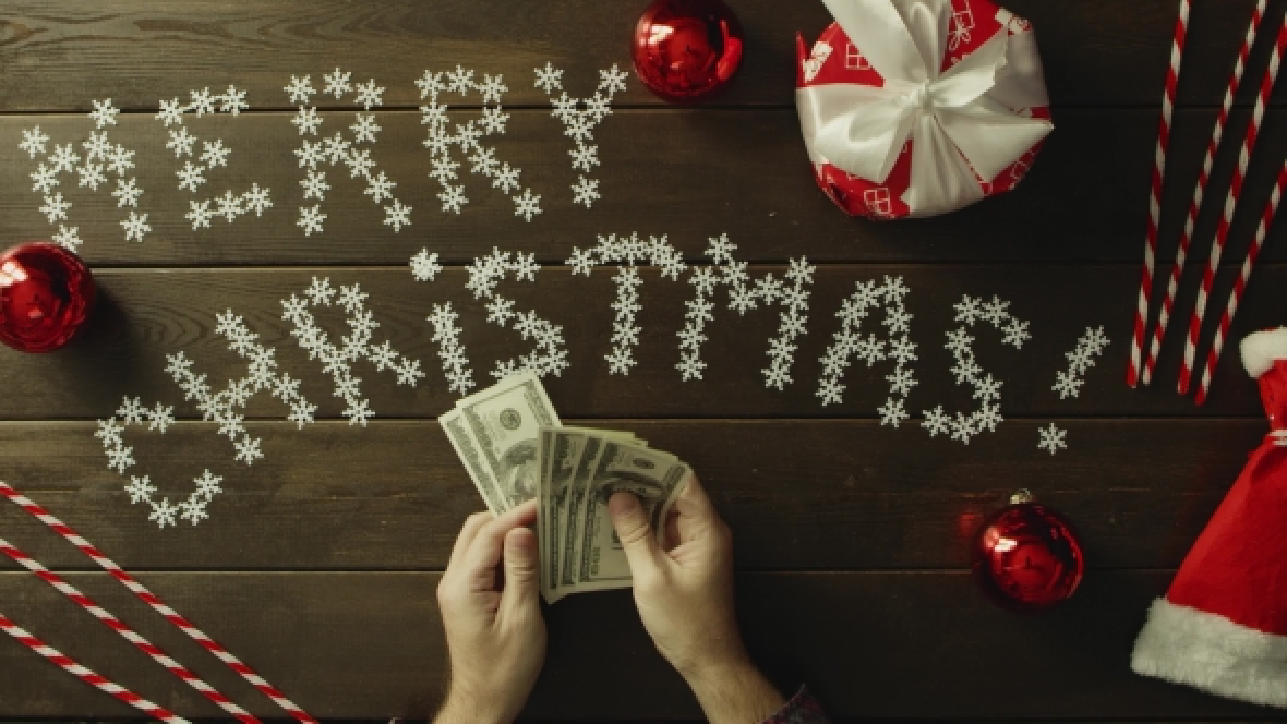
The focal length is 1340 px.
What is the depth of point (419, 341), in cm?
88.8
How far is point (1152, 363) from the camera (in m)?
0.878
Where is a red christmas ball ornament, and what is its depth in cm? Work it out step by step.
Position in the image: (1028, 557)
Endpoints: (1002, 509), (1052, 607)
Span in the image = sqrt((1052 - 1002)^2 + (607 - 509)^2) = 110 px
Actual span: about 6.9 cm
Depth = focal length * actual span / span in the image = 1340 * 6.9 / 110 = 84.1 cm
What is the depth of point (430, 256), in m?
0.885
